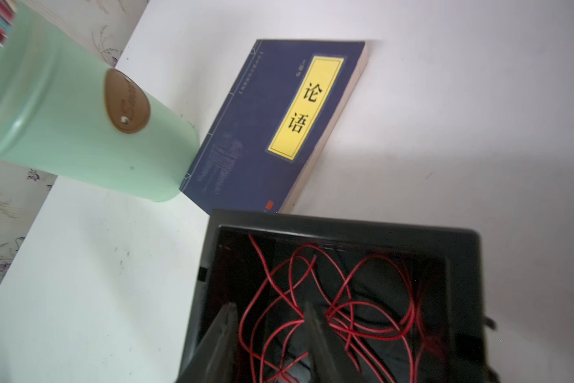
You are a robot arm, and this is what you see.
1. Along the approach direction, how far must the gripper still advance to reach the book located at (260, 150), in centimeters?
About 13.9 cm
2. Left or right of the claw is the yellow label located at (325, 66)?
Right
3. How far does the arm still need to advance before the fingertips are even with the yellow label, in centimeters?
About 15.7 cm
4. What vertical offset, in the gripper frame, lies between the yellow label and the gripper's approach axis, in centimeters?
9.5 cm up
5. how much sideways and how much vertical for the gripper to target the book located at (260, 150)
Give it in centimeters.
0.7 cm left, 2.9 cm up
